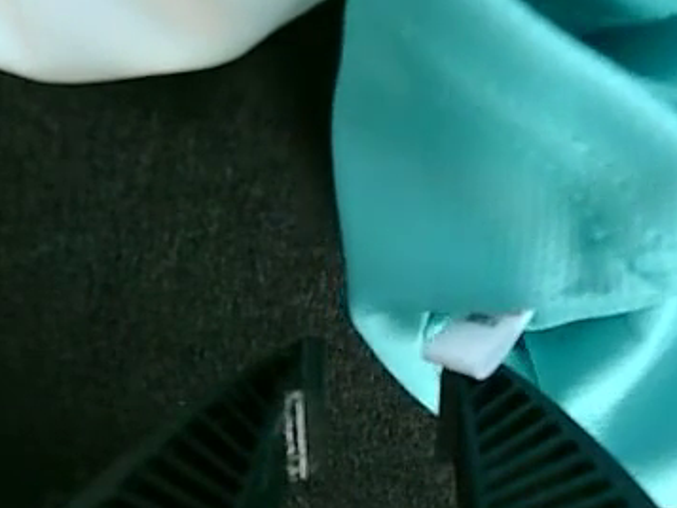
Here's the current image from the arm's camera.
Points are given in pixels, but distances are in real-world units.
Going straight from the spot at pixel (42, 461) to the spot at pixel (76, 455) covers 0.3 inches.
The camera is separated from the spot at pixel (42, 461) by 8.2 inches.
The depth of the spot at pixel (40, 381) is 8.0 inches.
